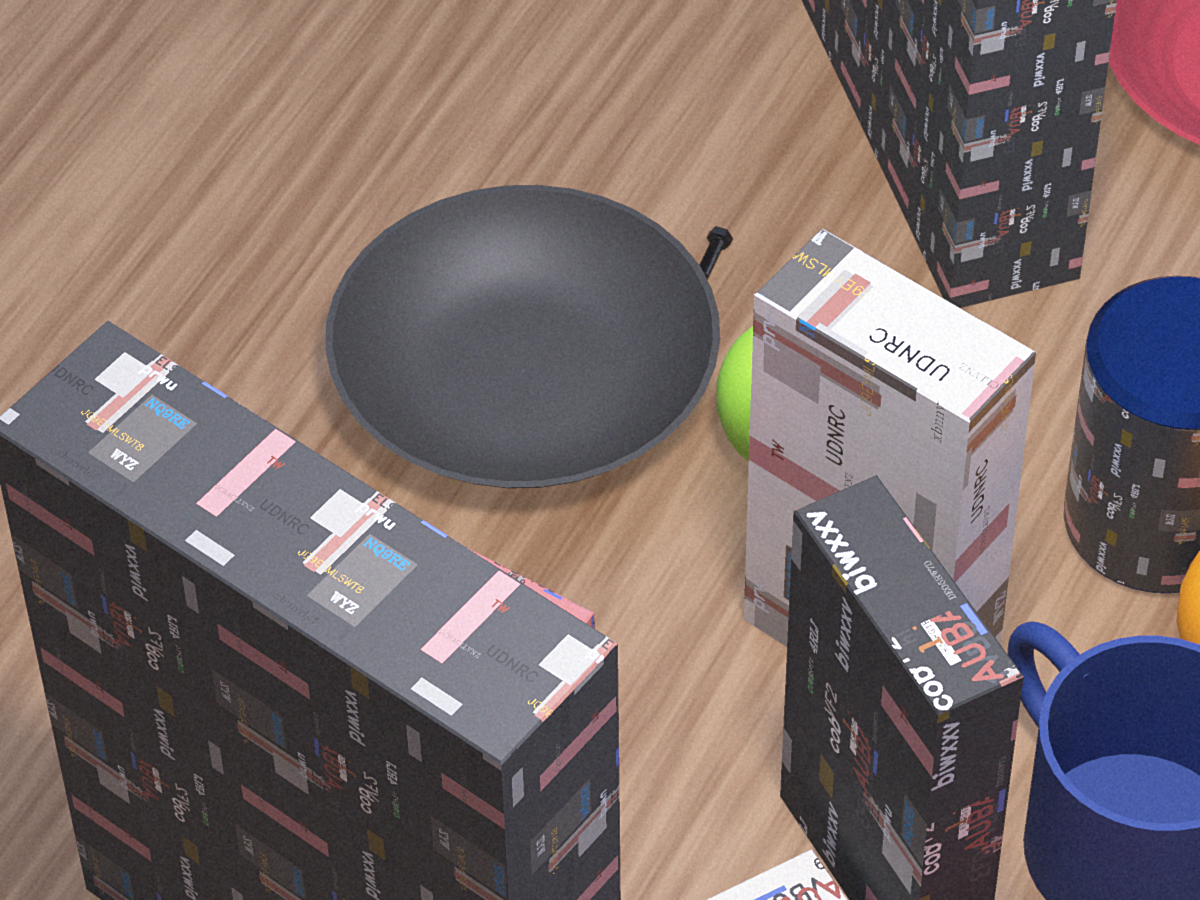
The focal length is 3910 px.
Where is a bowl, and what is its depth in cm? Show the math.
Pixel: (522, 336)
Edge pixels: (326, 336), (719, 336)
Span in pixels = 719 − 326 = 393 px
Physical span ≈ 15.7 cm
Depth = focal length × physical span ÷ span in pixels = 3910 × 15.7 ÷ 393 = 156.2 cm
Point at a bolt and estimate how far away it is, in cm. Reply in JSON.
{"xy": [714, 248], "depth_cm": 161.7}
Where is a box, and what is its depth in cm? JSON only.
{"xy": [884, 413], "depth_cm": 135.1}
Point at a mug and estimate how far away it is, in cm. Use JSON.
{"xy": [1116, 759], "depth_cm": 146.2}
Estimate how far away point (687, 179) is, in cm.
165.1
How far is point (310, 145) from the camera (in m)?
1.67
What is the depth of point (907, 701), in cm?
128.9
